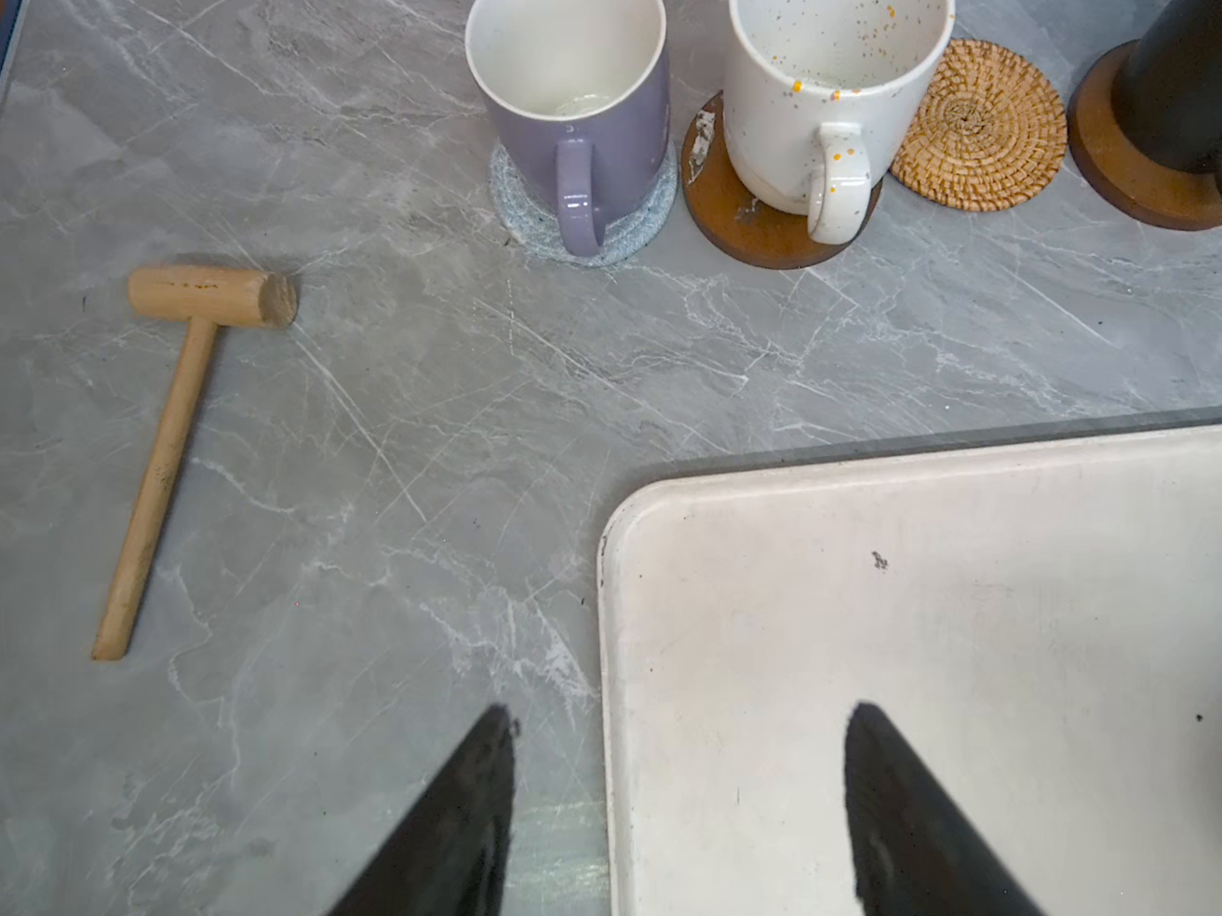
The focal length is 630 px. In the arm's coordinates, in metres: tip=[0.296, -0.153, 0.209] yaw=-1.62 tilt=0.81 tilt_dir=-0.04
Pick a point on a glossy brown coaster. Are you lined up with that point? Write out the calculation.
Glossy brown coaster: pixel (762, 235)
Going straight down, the gripper lands at: (687, 663)
Offset right in the picture ≈ 0.039 m
Offset up in the picture ≈ 0.194 m
Picture right, in the arm's axes = (cos(yaw), sin(yaw)) = (cos(-1.62), sin(-1.62)) = (-0.049, -0.999)
Picture up, in the arm's axes = (-sin(yaw), cos(yaw)) = (0.999, -0.049)
Move = offset right × picture right + offset up × picture up = 0.039 × (-0.049, -0.999) + 0.194 × (0.999, -0.049) = (0.192, -0.048) m
New position = tip + move = (0.296, -0.153) + (0.192, -0.048) = (0.488, -0.201) m
Length of the move = √(0.192² + (-0.048)²) = 0.198 m
Lined up (within 0.02 m)? 0.198 ≥ 0.02, so no
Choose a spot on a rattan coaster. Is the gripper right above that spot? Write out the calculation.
Rattan coaster: pixel (979, 157)
Going straight down, the gripper lands at: (687, 663)
Offset right in the picture ≈ 0.160 m
Offset up in the picture ≈ 0.240 m
Picture right, in the arm's axes = (cos(yaw), sin(yaw)) = (cos(-1.62), sin(-1.62)) = (-0.049, -0.999)
Picture up, in the arm's axes = (-sin(yaw), cos(yaw)) = (0.999, -0.049)
Move = offset right × picture right + offset up × picture up = 0.160 × (-0.049, -0.999) + 0.240 × (0.999, -0.049) = (0.232, -0.172) m
New position = tip + move = (0.296, -0.153) + (0.232, -0.172) = (0.528, -0.325) m
Length of the move = √(0.232² + (-0.172)²) = 0.289 m
Lined up (within 0.02 m)? 0.289 ≥ 0.02, so no
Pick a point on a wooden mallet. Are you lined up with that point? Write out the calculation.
Wooden mallet: pixel (216, 297)
Going straight down, the gripper lands at: (687, 663)
Offset right in the picture ≈ -0.233 m
Offset up in the picture ≈ 0.158 m
Picture right, in the arm's axes = (cos(yaw), sin(yaw)) = (cos(-1.62), sin(-1.62)) = (-0.049, -0.999)
Picture up, in the arm's axes = (-sin(yaw), cos(yaw)) = (0.999, -0.049)
Move = offset right × picture right + offset up × picture up = -0.233 × (-0.049, -0.999) + 0.158 × (0.999, -0.049) = (0.169, 0.225) m
New position = tip + move = (0.296, -0.153) + (0.169, 0.225) = (0.465, 0.072) m
Length of the move = √(0.169² + 0.225²) = 0.281 m
Lined up (within 0.02 m)? 0.281 ≥ 0.02, so no
